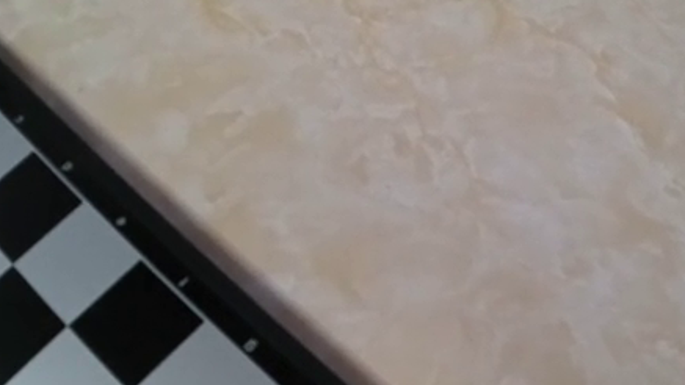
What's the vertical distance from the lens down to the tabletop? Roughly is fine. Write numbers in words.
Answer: twenty-five centimetres
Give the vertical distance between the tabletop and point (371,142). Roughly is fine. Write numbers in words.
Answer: zero centimetres
